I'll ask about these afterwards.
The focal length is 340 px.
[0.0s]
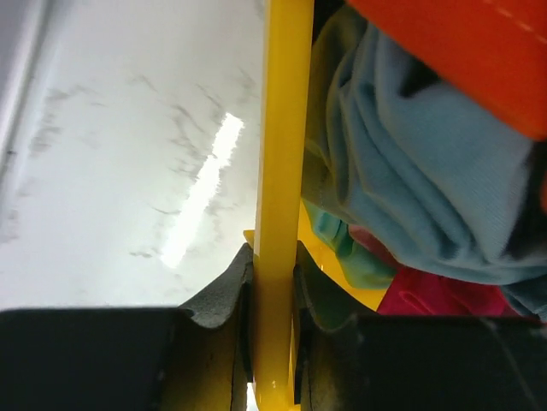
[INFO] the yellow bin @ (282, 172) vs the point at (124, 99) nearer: The yellow bin @ (282, 172).
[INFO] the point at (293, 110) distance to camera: 9.6 centimetres.
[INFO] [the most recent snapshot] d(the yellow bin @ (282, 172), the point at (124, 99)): 16.5 centimetres.
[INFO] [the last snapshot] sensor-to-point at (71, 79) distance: 21.2 centimetres.
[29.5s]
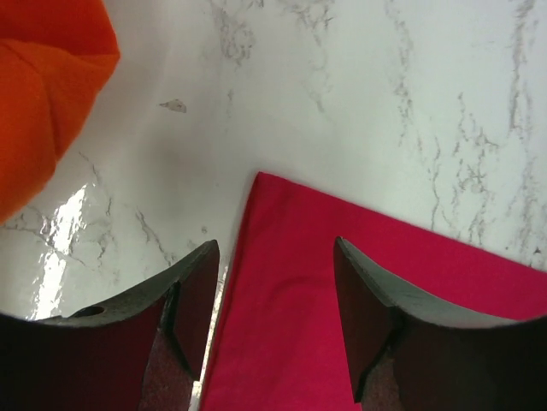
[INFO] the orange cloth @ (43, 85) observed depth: 7.1 centimetres.
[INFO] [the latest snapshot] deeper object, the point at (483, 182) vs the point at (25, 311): The point at (483, 182).
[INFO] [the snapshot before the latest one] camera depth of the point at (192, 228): 24.2 centimetres.
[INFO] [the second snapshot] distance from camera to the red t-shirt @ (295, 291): 19.5 centimetres.
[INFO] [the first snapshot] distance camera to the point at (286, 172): 10.0 centimetres.
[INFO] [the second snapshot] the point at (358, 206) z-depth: 20.0 centimetres.
